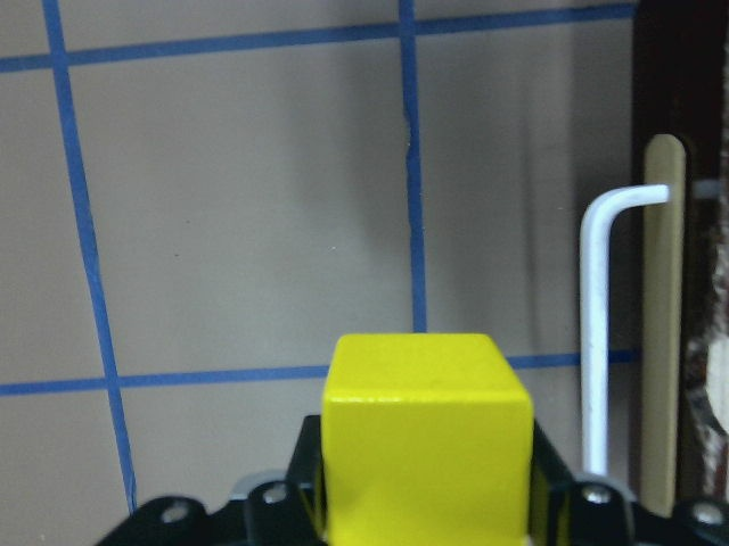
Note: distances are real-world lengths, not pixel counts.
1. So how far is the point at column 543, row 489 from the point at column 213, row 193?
Approximately 31.1 cm.
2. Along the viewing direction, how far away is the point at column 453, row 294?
Looks like 38.4 cm.
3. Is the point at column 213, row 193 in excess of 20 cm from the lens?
yep
